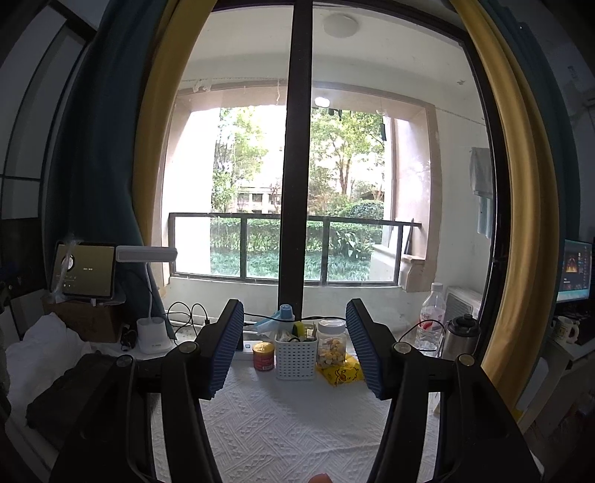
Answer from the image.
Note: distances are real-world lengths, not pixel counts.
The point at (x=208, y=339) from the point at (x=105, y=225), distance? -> 0.69 m
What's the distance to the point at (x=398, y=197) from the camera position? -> 2.04 m
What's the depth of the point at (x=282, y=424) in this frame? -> 0.33 m
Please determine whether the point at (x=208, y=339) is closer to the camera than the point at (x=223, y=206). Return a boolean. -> true
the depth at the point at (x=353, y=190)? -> 2.08 m
